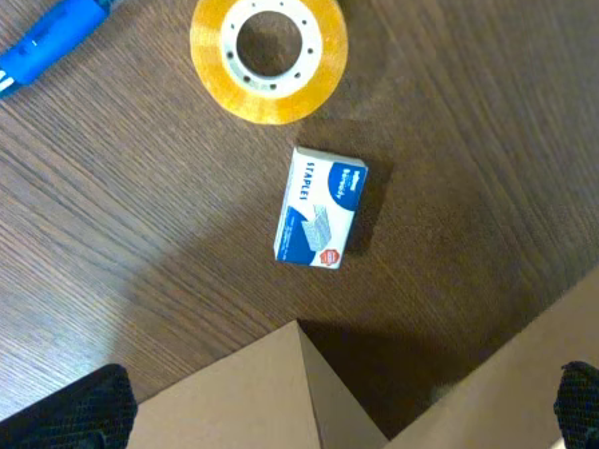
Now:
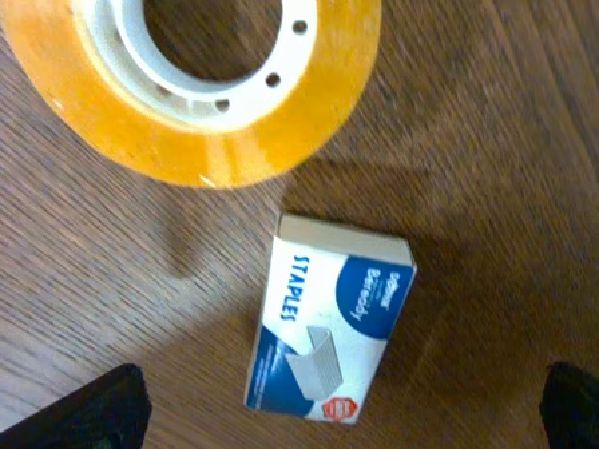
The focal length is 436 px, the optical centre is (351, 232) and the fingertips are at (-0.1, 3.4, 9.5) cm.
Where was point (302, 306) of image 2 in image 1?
[310, 191]
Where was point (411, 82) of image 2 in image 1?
[360, 77]
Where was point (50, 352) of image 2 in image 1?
[156, 237]
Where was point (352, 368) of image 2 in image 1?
[336, 229]
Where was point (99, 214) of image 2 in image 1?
[198, 149]
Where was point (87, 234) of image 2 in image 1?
[190, 160]
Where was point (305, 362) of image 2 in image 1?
[311, 226]
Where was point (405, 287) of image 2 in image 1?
[362, 179]
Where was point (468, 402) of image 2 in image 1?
[403, 269]
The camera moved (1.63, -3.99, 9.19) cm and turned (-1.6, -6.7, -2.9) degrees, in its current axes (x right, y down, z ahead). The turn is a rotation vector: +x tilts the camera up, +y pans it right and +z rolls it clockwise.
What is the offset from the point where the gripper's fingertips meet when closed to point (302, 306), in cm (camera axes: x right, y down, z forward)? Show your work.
In image 1: (310, 191)
Lens distortion: small
Corrected for the turn = (310, 191) rotated by (1.6, 6.7, 2.9) degrees = (363, 178)
Disparity in y = 178 - 306 = -128 px
Pixels from centre = 178 - 232 = -54 px
Depth = (focal length · move down - pixels from centre · move ahead) / disparity = (436 · (-3.99) - (-54) · 9.19) / (-128) = (-1739.64 - (-496.26)) / (-128) = -1243.38 / (-128) = 9.7 cm
Right of the camera = (x - centre x) · depth / focal length = (302 - 351) · 9.7 / 436 = -1.1 cm
Down from the camera = (y - centre y) · depth / focal length = (306 - 232) · 9.7 / 436 = 1.6 cm
From the fingertips = (right, down, depth) - fingertips = (-1.1, 1.6, 9.7) - (-0.1, 3.4, 9.5) = (-1.0, -1.8, 0.2) cm
Between the fingers? maybe
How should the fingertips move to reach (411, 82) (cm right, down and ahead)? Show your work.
In image 1: (360, 77)
Lens distortion: small
Corrected for the turn = (360, 77) rotated by (1.6, 6.7, 2.9) degrees = (420, 63)
Disparity in y = 63 - 82 = -19 px
Pixels from centre = 63 - 232 = -169 px
Depth = (focal length · move down - pixels from centre · move ahead) / disparity = (436 · (-3.99) - (-169) · 9.19) / (-19) = (-1739.64 - (-1553.11)) / (-19) = -186.53 / (-19) = 9.8 cm
Right of the camera = (x - centre x) · depth / focal length = (411 - 351) · 9.8 / 436 = 1.3 cm
Down from the camera = (y - centre y) · depth / focal length = (82 - 232) · 9.8 / 436 = -3.4 cm
From the fingertips = (right, down, depth) - fingertips = (1.3, -3.4, 9.8) - (-0.1, 3.4, 9.5) = (1.4, -6.8, 0.3) cm
Between the fingers? no
